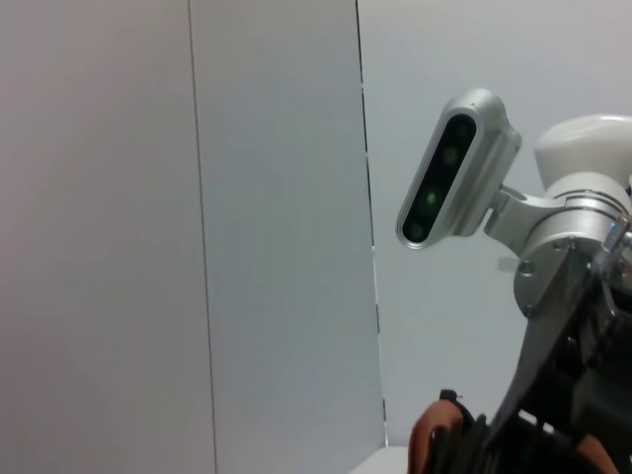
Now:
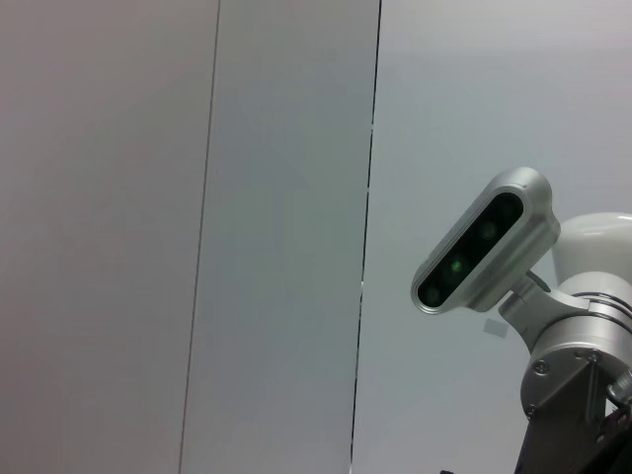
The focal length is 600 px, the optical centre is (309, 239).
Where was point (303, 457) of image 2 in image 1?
[336, 412]
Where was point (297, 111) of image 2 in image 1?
[281, 77]
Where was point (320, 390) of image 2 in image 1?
[344, 347]
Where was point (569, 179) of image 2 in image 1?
[561, 104]
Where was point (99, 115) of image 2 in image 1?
[83, 103]
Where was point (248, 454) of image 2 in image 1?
[280, 413]
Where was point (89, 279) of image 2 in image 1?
[99, 262]
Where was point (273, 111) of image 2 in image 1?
[256, 80]
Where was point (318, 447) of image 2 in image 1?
[350, 401]
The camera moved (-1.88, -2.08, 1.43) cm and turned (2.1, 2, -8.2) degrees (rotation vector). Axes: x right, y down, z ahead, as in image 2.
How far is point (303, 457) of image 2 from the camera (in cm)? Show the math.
In image 1: (336, 412)
Lens distortion: small
Corrected for the turn = (336, 412) rotated by (-2.1, -2, 8.2) degrees = (288, 437)
Disparity in y = 437 - 457 = -20 px
Pixels from centre = 437 - 239 = 198 px
Depth = (focal length · move down - pixels from centre · move ahead) / disparity = (600 · (-2.08) - 198 · 1.43) / (-20) = (-1248 - 283.14) / (-20) = -1531.14 / (-20) = 76.6 cm
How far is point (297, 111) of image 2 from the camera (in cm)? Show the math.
In image 1: (281, 77)
Lens distortion: small
Corrected for the turn = (281, 77) rotated by (-2.1, -2, 8.2) degrees = (282, 96)
Disparity in x = 282 - 297 = -15 px
Pixels from centre = 282 - 309 = -27 px
Depth = (focal length · move right - pixels from centre · move ahead) / disparity = (600 · (-1.88) - (-27) · 1.43) / (-15) = (-1128 - (-38.61)) / (-15) = -1089.39 / (-15) = 72.6 cm
